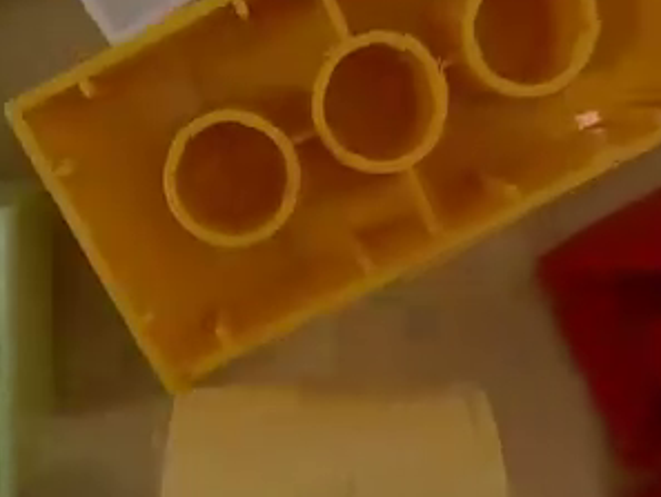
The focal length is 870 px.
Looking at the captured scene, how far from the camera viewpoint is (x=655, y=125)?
9.1cm

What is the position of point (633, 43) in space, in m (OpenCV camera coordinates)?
(0.031, -0.021, 0.092)

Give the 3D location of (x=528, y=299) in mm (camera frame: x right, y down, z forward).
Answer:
(26, 7, 115)

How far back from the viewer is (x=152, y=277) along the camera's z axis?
89 mm

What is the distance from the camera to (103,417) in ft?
0.370

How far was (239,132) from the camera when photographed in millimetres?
90

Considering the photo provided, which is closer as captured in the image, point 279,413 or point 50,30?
point 279,413

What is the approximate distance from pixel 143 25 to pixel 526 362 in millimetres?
64

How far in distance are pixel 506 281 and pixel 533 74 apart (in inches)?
1.25

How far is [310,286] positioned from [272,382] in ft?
0.087

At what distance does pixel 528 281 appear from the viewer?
115 millimetres

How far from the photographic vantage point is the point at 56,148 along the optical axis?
8.5 cm

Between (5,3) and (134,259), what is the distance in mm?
38

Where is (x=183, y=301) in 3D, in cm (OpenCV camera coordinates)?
(-1.5, 0.6, 9.0)

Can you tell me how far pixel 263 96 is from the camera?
90mm

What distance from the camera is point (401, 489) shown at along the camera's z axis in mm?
76

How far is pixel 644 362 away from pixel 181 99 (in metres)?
0.063

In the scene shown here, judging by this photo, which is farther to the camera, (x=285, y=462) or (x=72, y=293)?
(x=72, y=293)

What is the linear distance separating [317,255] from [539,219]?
0.035m

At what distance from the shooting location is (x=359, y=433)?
0.081 meters
